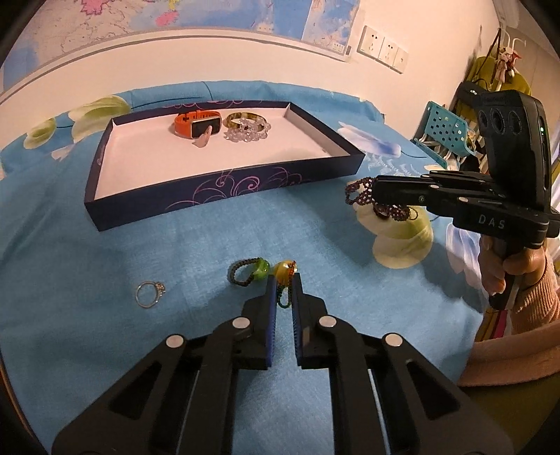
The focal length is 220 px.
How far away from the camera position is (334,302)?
140 mm

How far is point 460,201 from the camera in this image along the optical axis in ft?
0.324

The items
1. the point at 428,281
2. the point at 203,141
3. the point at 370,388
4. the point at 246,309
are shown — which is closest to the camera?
the point at 370,388

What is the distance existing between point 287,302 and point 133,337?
0.100 meters

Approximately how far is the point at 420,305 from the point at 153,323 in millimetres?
203

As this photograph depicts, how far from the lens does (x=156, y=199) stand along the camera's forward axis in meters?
0.144

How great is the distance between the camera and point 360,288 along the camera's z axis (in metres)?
0.153

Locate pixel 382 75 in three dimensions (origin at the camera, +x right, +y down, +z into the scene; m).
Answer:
(0.310, -0.464, 0.492)

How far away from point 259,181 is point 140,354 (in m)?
0.164

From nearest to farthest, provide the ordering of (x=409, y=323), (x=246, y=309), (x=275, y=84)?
(x=246, y=309) < (x=409, y=323) < (x=275, y=84)

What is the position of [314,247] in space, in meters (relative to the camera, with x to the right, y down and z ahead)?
(0.026, 0.018, 0.170)

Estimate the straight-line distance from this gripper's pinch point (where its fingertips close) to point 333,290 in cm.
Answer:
4.2

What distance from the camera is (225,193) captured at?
0.179m

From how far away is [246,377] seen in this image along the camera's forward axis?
0.315 feet

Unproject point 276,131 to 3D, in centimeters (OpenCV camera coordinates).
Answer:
(-0.8, -14.1, 30.1)

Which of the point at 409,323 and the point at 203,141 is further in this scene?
the point at 203,141

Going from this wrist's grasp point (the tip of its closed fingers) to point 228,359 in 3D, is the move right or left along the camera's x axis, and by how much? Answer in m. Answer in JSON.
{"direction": "left", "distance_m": 0.017}

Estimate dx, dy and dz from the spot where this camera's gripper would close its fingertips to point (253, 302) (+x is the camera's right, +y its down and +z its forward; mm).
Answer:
(-13, 2, -33)

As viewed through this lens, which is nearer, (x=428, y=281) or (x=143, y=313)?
(x=143, y=313)

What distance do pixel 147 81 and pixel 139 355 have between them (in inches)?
15.54

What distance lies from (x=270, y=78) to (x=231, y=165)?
293 mm

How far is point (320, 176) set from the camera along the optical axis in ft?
0.757

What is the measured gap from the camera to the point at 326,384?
10.1cm

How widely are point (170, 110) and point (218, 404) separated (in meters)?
0.326

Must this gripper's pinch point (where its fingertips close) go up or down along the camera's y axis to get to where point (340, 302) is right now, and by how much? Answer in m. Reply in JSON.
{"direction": "down", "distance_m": 0.020}

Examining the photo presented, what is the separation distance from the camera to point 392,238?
19.9 cm

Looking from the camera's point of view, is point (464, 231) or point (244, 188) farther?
point (464, 231)
